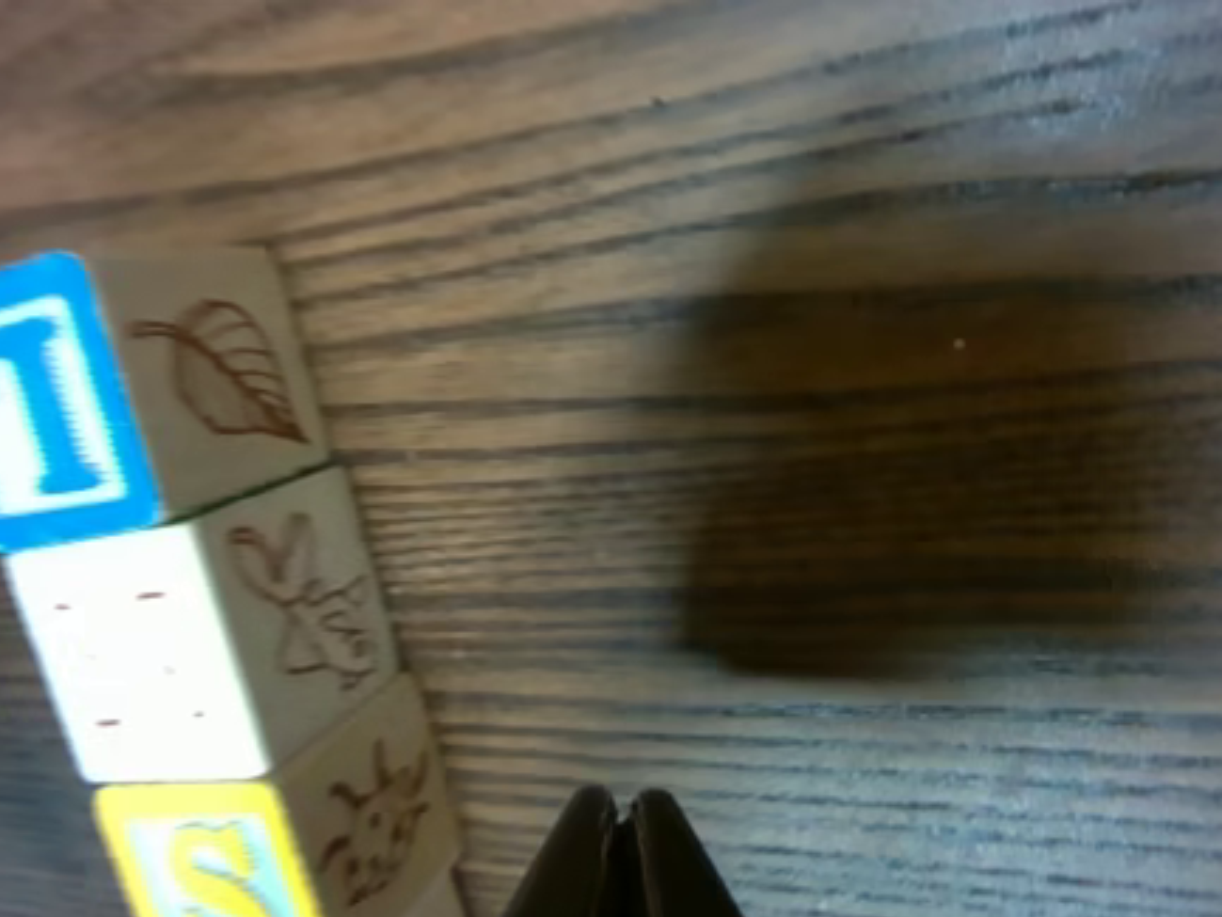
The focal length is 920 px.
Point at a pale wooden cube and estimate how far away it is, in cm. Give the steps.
Location: (204, 619)
Edges: (178, 524), (247, 777)
Span in pixels = √((247 − 178)² + (777 − 524)²) = 262 px
Real span ≈ 3.0 cm
Depth = focal length × real span / span in pixels = 920 × 3.0 / 262 = 10.5 cm
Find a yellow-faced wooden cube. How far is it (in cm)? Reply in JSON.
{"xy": [277, 864], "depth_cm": 10.5}
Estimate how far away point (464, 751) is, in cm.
13.0
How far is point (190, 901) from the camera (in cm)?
11.2
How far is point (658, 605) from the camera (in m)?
0.114
